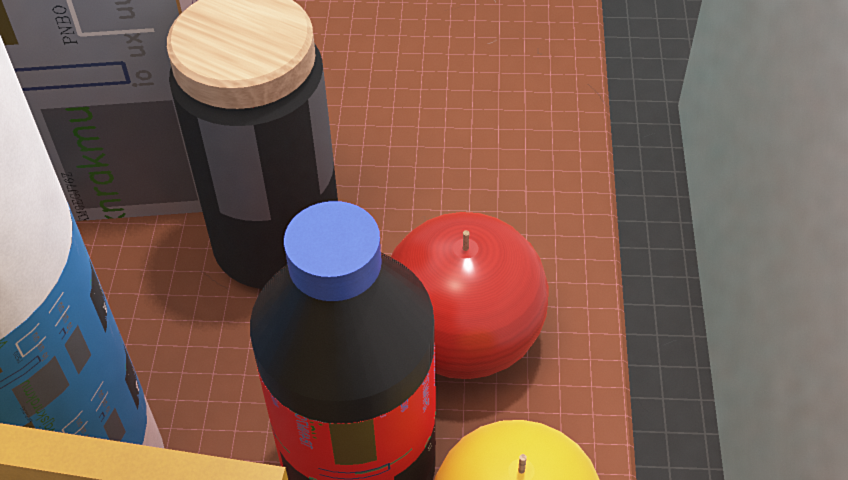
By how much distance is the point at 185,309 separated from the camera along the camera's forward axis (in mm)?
530

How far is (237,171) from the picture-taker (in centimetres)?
46.4

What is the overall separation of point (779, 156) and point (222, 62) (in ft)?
2.200

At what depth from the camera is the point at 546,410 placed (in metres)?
0.495

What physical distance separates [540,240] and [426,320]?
0.170 metres

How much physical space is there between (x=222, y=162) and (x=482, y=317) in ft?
0.397

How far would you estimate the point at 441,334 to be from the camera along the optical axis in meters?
0.462

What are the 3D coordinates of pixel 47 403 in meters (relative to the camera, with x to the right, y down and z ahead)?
(-0.121, 0.052, 0.369)

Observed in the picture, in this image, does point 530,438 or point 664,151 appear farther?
point 664,151

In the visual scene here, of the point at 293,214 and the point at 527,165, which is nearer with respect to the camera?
the point at 293,214

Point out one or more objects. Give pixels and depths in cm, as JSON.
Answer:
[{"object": "bottle", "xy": [346, 353], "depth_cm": 37.2}]

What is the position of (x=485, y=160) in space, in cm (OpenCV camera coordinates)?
(3.1, -4.0, 58.3)

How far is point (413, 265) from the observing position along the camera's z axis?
0.468 metres

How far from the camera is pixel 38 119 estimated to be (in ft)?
1.658

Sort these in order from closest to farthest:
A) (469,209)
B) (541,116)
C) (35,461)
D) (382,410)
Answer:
(35,461)
(382,410)
(469,209)
(541,116)

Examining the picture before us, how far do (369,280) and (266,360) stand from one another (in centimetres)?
5.0

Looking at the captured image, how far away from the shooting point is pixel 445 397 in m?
0.499

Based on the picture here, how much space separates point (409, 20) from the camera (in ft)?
2.129
